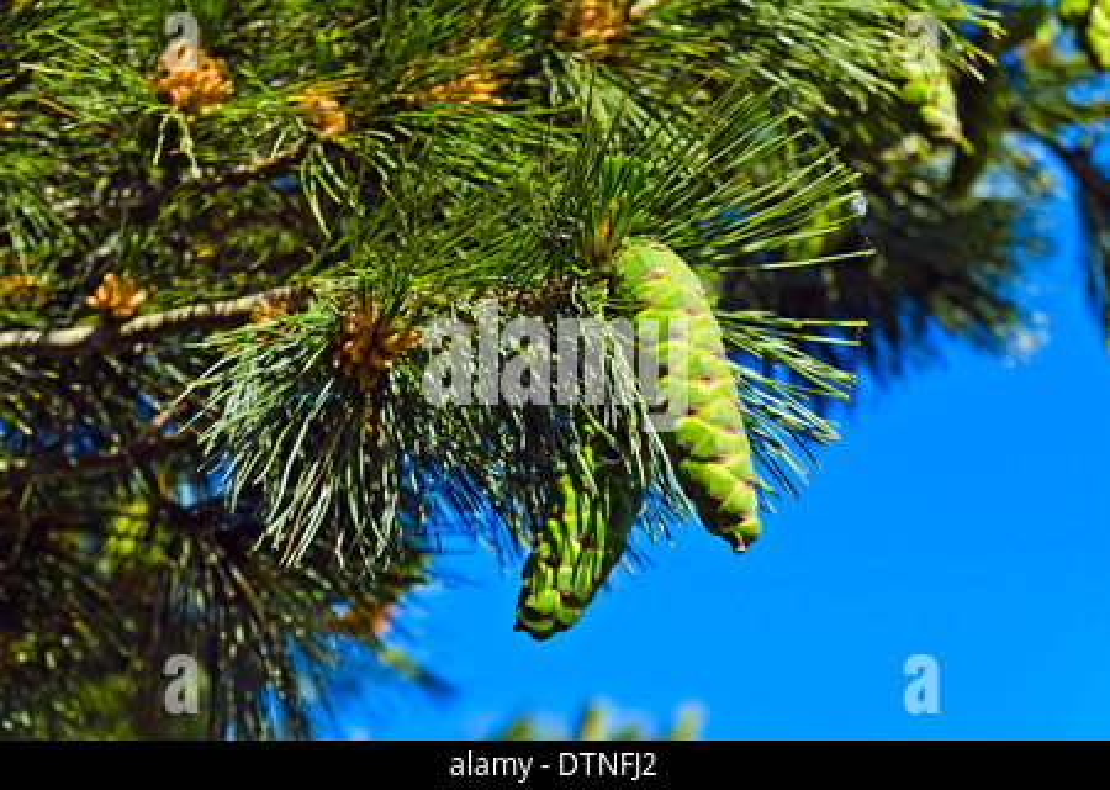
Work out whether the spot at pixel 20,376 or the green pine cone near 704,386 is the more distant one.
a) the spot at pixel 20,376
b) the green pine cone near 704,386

a

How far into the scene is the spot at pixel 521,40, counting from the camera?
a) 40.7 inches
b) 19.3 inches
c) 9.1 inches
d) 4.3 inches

a

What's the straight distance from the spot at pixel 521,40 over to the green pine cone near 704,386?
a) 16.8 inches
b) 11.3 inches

b

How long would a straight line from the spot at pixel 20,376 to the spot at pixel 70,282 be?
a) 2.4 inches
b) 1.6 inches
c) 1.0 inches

a

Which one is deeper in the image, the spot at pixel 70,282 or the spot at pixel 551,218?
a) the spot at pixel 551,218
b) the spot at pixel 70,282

b

